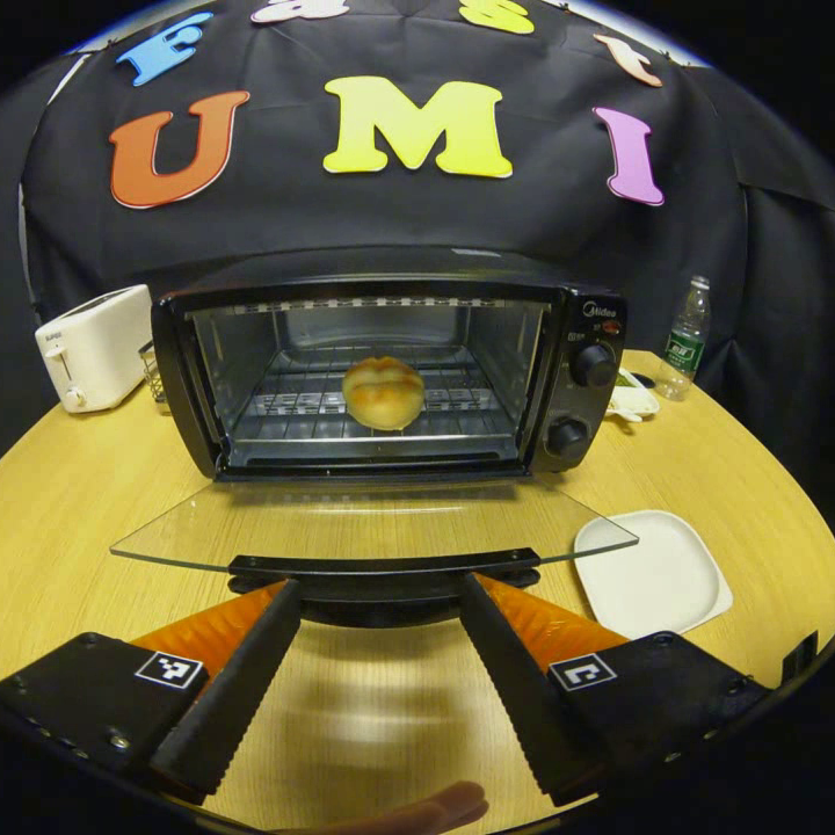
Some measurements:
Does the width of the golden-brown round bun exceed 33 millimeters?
Yep

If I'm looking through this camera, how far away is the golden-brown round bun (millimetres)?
287 millimeters

